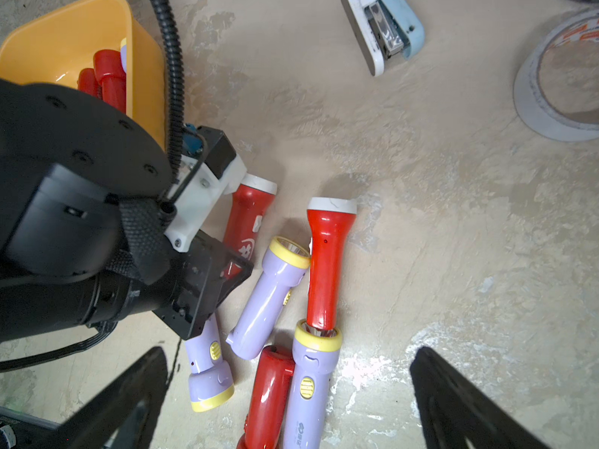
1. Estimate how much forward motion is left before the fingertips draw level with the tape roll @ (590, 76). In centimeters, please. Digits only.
18.8
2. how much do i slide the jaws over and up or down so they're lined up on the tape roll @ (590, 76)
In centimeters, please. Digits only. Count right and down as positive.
(25.7, -9.5)
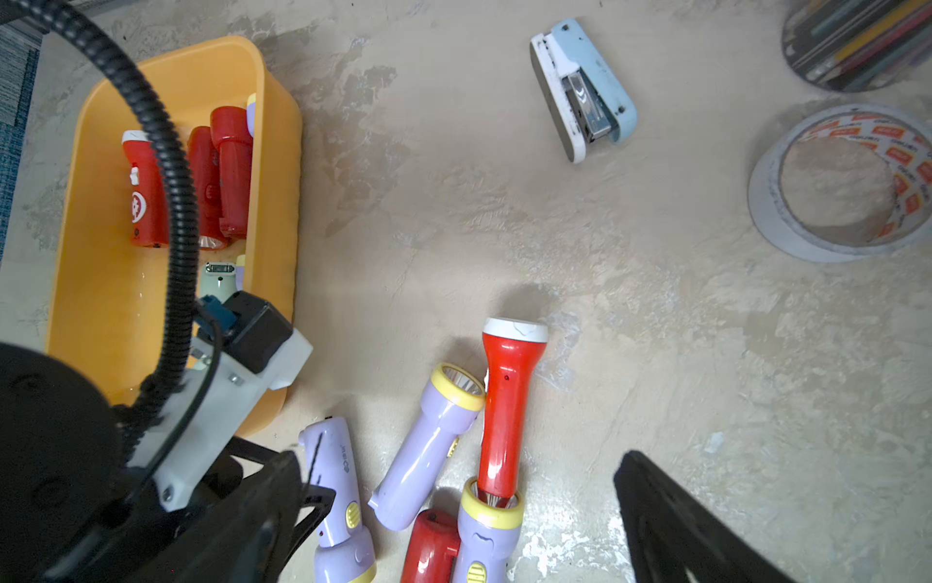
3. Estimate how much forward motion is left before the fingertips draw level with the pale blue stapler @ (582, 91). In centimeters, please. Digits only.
23.3
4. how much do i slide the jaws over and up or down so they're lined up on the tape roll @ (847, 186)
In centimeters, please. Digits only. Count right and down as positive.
(26.4, -4.6)
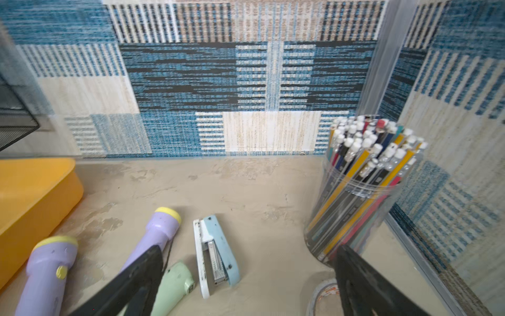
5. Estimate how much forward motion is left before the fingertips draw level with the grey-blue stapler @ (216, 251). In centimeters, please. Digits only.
10.7
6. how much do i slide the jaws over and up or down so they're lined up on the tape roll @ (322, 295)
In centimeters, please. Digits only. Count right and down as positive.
(9.1, 15.9)
